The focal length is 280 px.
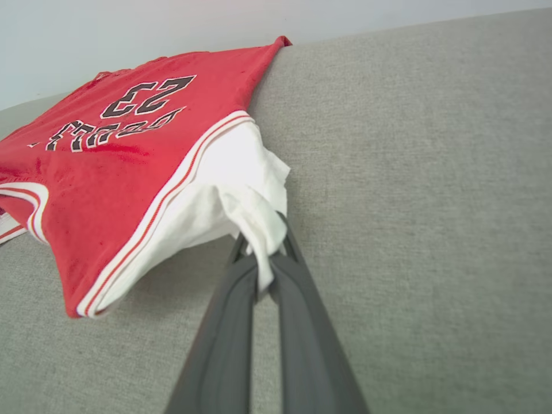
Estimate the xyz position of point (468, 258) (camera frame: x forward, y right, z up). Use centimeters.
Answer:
(14.1, 9.5, -2.5)

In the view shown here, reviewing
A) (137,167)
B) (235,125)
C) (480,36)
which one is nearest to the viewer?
(235,125)

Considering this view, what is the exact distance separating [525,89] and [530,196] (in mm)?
98

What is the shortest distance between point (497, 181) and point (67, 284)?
0.247m

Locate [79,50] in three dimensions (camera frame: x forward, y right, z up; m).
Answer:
(0.552, -0.413, 0.330)

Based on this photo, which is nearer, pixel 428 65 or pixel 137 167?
pixel 137 167

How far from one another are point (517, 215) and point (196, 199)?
165mm

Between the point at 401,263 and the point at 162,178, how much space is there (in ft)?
0.509

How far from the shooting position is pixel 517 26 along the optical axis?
0.831 ft

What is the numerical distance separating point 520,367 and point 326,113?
0.610ft

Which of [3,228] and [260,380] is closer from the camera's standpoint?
[260,380]

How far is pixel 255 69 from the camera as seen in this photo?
0.905ft

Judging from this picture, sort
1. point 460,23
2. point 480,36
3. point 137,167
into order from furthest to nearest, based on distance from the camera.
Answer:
point 460,23
point 480,36
point 137,167

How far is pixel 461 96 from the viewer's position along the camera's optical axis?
0.204m

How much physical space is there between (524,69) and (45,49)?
2.647 feet

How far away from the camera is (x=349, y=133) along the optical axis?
20.3 centimetres

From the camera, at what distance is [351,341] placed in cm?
13.1

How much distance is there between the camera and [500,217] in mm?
149

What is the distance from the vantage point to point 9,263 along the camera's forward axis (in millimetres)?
206

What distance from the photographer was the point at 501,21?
0.265 m

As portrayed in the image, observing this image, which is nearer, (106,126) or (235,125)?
(235,125)

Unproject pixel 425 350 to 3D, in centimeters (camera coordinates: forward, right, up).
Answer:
(12.5, 6.5, -6.3)

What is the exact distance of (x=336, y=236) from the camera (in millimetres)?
159
